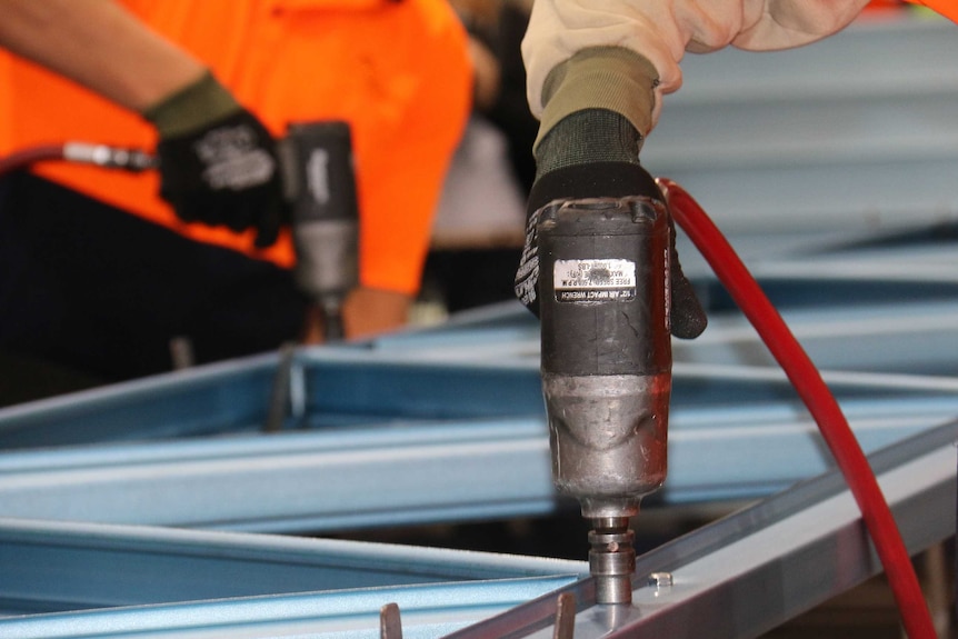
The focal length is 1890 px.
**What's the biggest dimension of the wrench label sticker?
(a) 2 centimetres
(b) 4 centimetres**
b

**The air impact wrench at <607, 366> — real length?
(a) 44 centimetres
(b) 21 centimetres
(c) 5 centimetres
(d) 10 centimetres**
b

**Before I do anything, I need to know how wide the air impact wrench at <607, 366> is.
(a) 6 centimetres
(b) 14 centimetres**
a

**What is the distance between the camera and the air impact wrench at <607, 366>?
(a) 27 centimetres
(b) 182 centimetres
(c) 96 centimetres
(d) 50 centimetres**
c

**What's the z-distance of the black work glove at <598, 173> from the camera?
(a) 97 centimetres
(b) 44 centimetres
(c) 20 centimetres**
a

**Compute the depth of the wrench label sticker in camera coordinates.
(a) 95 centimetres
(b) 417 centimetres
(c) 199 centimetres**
a

